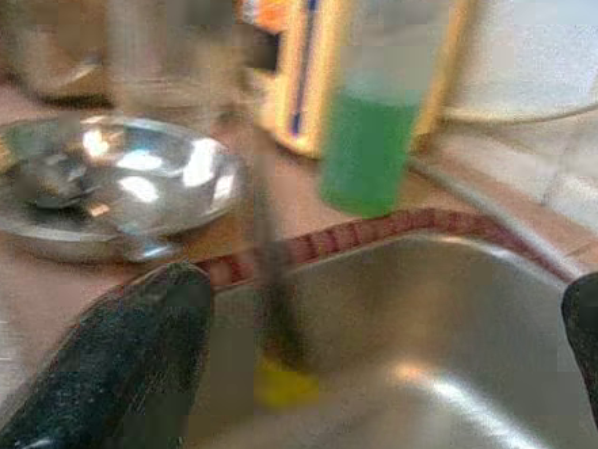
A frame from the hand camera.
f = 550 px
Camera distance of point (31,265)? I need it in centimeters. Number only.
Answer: 28.4
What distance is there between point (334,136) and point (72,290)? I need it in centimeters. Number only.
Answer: 19.1
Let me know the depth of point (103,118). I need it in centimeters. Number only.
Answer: 37.9
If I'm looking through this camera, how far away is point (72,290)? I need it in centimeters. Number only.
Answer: 27.2
